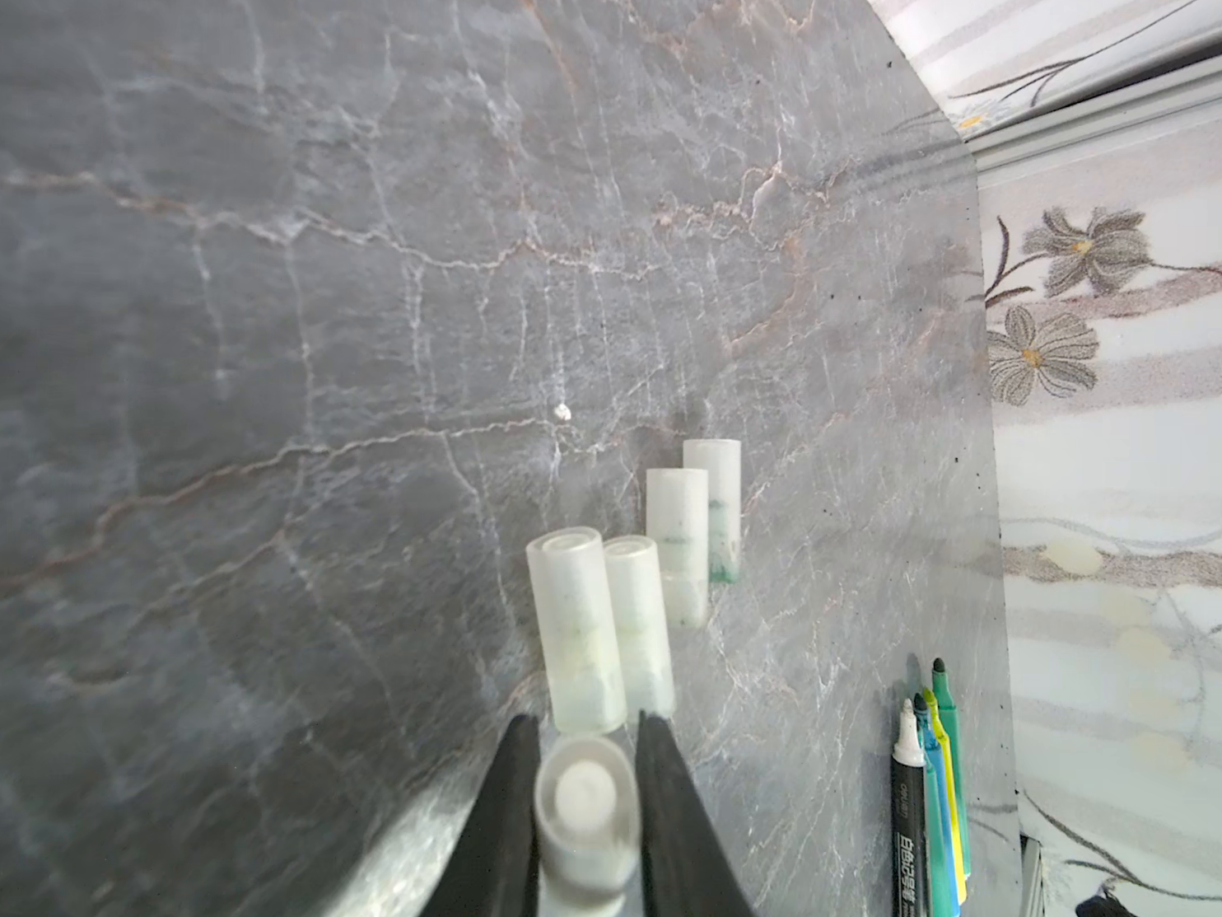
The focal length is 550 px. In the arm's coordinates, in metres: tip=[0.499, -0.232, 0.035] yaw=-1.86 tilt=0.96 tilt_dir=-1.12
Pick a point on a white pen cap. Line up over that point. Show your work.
White pen cap: at (585, 799)
Where the gripper would land: (589, 743)
Error right in the image ≈ -0.015 m
Error up in the image ≈ 0.001 m
Image right, in the arm's axes = (cos(yaw), sin(yaw)) = (cos(-1.86), sin(-1.86)) = (-0.285, -0.958)
Image up, in the arm's axes = (-sin(yaw), cos(yaw)) = (0.958, -0.285)
Move = error right × image right + error up × image up = -0.015 × (-0.285, -0.958) + 0.001 × (0.958, -0.285) = (0.005, 0.014) m
Target = tip + move = (0.499, -0.232) + (0.005, 0.014) = (0.504, -0.218) m
Length of the move = √(0.005² + 0.014²) = 0.015 m
Already lined up (within 0.02 m)? 0.015 < 0.02, so yes
